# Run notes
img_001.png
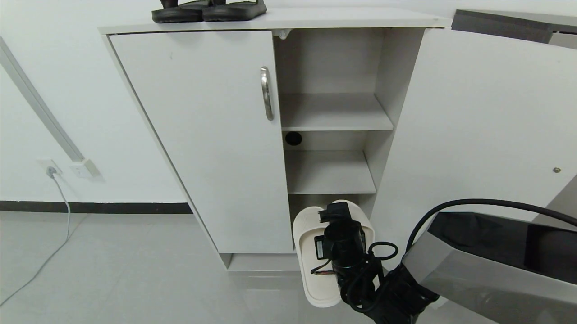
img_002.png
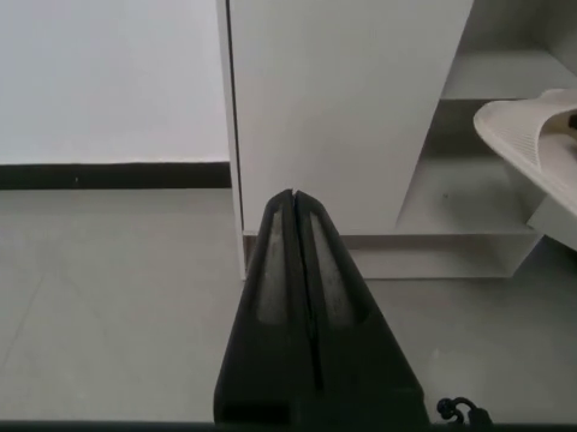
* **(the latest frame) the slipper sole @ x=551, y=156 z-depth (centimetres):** 41.8
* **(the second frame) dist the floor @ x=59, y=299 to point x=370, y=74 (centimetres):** 70.0
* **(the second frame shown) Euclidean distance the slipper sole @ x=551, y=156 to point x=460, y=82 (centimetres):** 23.1
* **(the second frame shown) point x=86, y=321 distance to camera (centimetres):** 70.8
